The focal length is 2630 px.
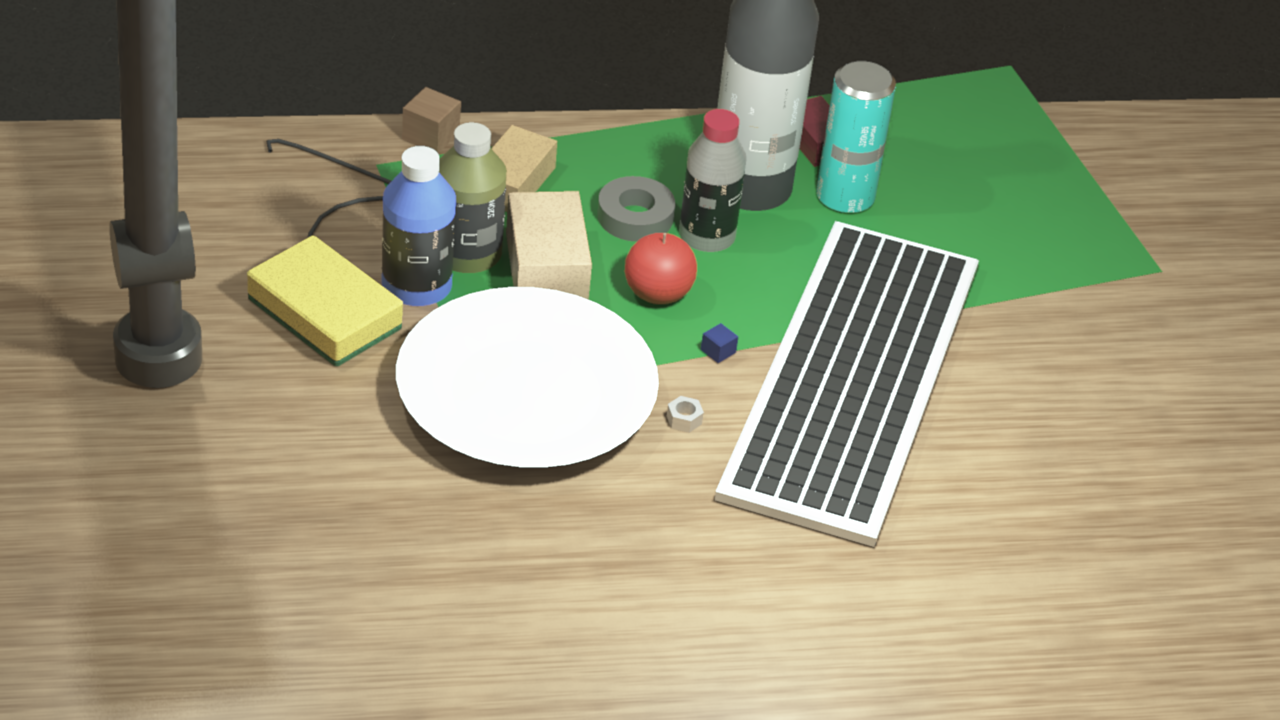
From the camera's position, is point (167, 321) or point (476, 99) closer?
point (167, 321)

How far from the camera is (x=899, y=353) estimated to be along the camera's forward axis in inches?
86.04

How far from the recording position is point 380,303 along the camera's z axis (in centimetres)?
215.9

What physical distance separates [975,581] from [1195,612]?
170 millimetres

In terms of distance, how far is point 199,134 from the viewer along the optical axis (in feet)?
7.712

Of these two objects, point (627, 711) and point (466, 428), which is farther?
point (466, 428)

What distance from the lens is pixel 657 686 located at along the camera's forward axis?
1923 millimetres

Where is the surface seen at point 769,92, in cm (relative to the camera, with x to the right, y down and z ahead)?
(11.0, -22.8, 224.5)

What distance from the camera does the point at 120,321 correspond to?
211.2cm

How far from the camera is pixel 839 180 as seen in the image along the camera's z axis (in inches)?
91.12

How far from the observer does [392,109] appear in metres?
3.657

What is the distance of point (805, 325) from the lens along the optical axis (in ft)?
7.223

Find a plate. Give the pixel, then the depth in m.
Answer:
(527, 377), 2.147 m

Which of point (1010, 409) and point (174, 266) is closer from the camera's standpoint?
point (174, 266)

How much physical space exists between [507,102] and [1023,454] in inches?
66.55

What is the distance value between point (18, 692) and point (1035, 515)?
79.2 centimetres

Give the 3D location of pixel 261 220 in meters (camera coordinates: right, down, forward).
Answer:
(-0.326, -0.120, 2.271)

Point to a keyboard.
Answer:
(849, 384)

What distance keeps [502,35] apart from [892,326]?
170.5 centimetres
